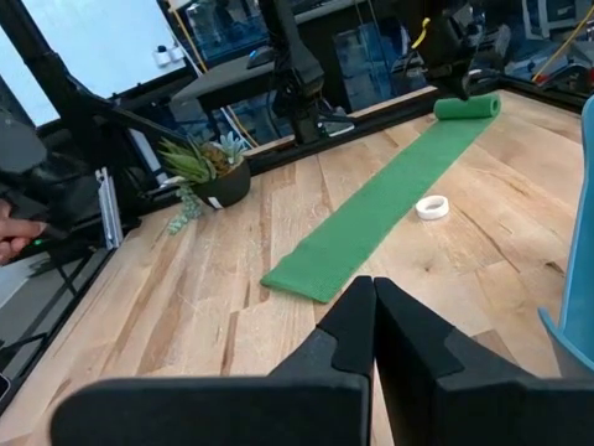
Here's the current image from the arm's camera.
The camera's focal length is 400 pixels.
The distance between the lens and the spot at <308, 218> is 52.8 centimeters.
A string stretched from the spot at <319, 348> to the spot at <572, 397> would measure 4.0 centimeters.
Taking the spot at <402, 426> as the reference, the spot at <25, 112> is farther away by 240.2 centimeters.
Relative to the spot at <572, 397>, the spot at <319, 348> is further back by 3.4 centimeters.
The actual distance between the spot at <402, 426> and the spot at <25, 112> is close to 295.7 centimeters.
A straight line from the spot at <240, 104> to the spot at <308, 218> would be 67.3 centimeters long.
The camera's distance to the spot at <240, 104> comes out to 110.1 centimeters.
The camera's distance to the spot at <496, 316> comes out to 28.0 centimeters.
